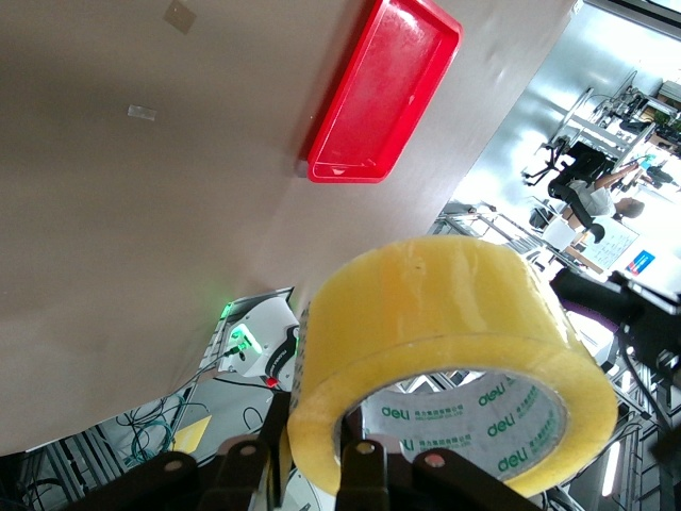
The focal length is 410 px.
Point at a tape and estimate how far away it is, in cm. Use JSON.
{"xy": [433, 303], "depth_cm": 11.7}
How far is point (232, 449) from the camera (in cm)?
11.9
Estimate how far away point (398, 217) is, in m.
1.201
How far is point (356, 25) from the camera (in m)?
0.615
